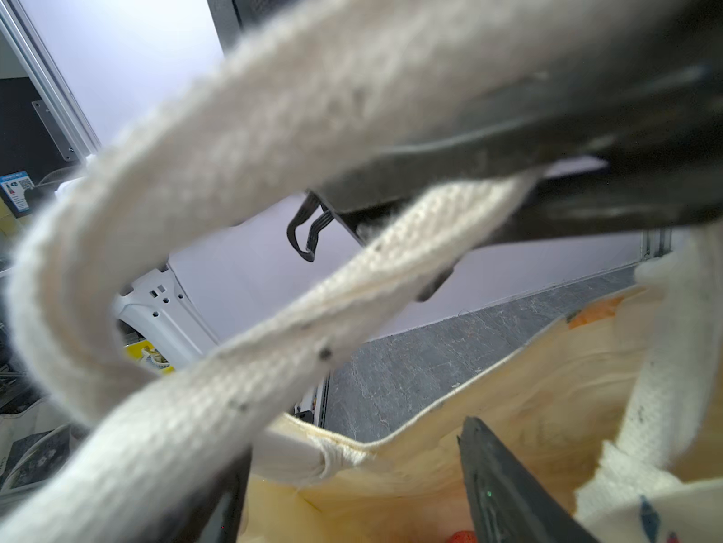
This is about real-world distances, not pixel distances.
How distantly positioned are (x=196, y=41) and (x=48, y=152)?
420mm

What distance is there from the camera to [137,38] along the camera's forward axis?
51.3 cm

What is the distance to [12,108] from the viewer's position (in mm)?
579

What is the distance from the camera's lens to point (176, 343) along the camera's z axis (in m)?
0.345

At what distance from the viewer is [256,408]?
55 millimetres

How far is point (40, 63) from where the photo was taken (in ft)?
1.709

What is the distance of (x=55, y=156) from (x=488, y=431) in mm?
930

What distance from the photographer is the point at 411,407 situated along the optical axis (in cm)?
50.0

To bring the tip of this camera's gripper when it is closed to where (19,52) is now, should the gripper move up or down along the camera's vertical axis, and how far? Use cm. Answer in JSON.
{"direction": "up", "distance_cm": 41.0}

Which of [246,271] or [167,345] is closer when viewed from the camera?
[167,345]

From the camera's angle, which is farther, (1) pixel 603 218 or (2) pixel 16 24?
(2) pixel 16 24

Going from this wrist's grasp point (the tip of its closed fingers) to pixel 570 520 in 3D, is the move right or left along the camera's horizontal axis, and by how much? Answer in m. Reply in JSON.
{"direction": "right", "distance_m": 0.044}

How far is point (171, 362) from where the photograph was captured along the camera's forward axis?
1.140ft

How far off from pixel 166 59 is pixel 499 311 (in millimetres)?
770

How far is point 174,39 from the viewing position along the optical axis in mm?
512

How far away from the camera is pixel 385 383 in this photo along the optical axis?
56.2 centimetres

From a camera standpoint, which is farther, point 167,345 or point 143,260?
point 167,345

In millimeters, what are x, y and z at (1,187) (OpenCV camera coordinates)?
(-717, -156, 583)

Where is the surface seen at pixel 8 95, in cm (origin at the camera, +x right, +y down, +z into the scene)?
(-69.7, -32.4, 57.3)

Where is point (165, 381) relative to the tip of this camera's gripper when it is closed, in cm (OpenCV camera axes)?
(-3.3, -2.9, -4.0)

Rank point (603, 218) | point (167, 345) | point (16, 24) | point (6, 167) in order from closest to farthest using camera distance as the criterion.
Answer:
point (603, 218) → point (167, 345) → point (16, 24) → point (6, 167)

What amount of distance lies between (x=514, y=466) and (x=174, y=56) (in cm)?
70.7

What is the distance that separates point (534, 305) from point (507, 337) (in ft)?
0.338

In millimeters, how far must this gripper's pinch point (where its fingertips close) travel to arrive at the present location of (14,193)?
885

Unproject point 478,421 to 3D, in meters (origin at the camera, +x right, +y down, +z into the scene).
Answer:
(0.034, 0.040, 0.090)

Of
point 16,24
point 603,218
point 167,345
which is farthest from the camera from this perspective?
point 16,24

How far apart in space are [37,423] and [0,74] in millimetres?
883
